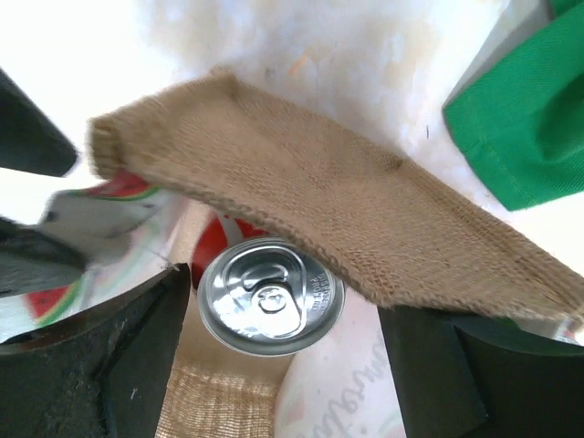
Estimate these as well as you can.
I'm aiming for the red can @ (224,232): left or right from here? Left.
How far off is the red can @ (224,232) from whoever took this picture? 0.127 m.
